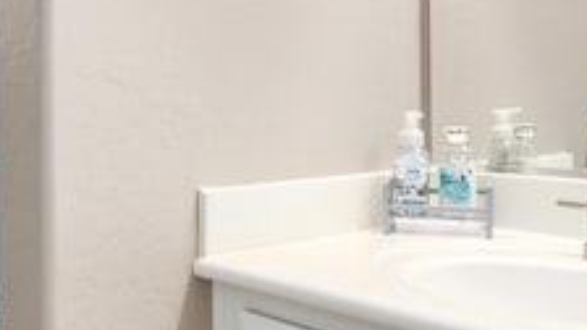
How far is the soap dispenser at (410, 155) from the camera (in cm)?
123.7
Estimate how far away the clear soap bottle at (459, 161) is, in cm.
122.7
